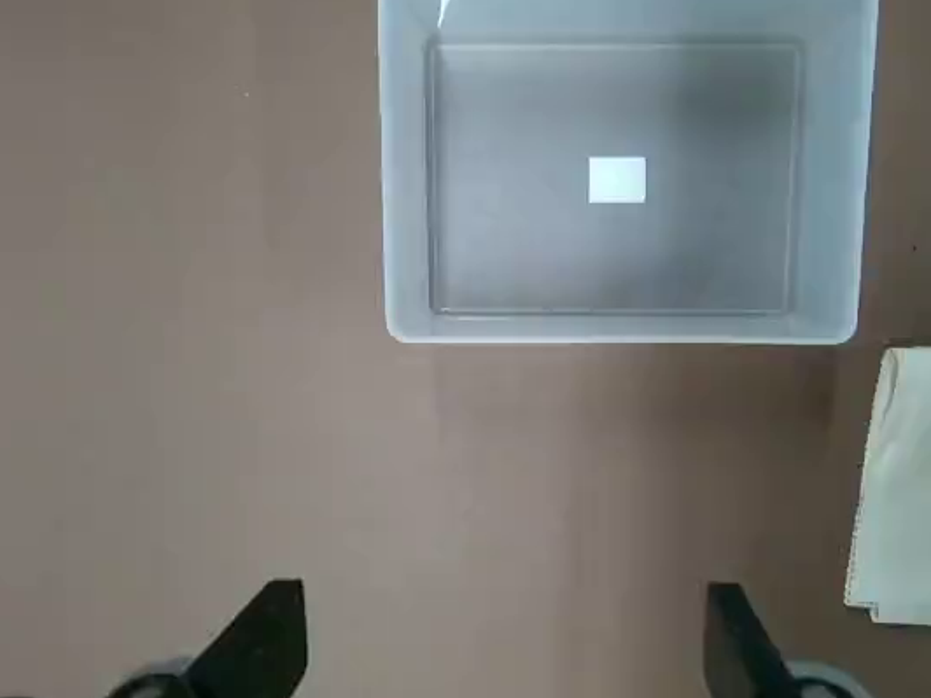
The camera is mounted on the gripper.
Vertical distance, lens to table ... 56.6cm
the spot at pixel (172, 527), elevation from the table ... 0.0cm
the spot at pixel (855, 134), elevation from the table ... 8.8cm
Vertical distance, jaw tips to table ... 41.8cm
